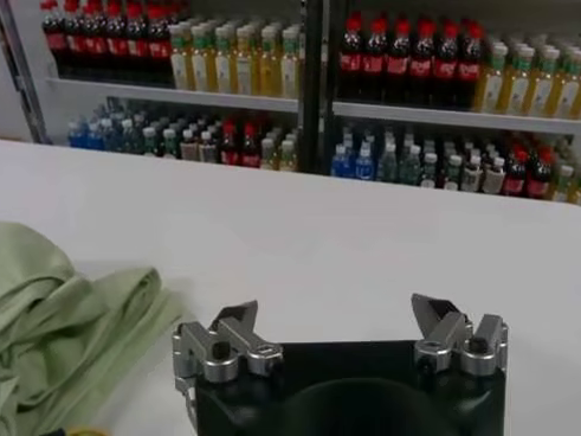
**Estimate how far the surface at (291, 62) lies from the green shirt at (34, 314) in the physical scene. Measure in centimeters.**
110.3 cm.

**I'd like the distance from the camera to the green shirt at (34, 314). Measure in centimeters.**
28.0 cm.

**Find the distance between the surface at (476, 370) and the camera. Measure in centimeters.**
14.5 cm.

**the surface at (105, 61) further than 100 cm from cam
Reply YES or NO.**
YES.

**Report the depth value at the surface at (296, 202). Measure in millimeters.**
521 mm.

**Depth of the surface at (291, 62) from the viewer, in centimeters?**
122.2 cm.

